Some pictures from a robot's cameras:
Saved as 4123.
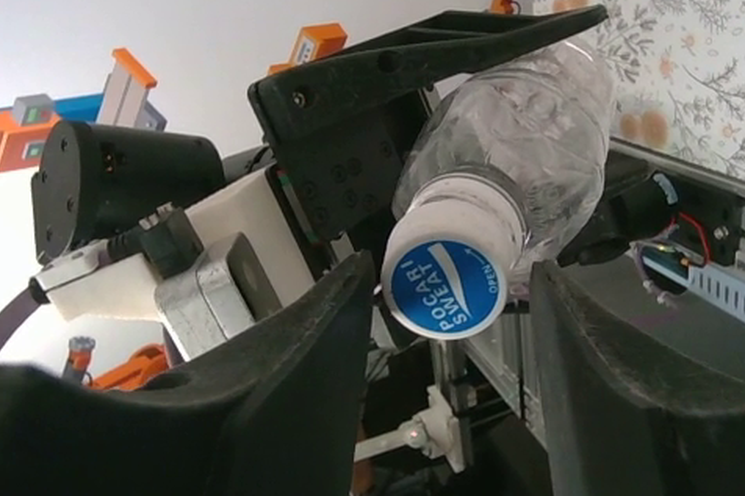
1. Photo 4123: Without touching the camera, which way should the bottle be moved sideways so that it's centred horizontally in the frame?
Left
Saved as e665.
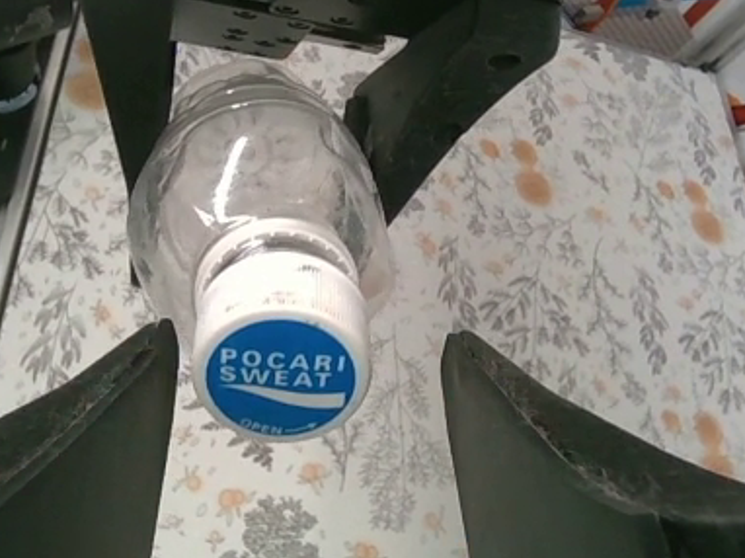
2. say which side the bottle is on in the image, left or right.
Left
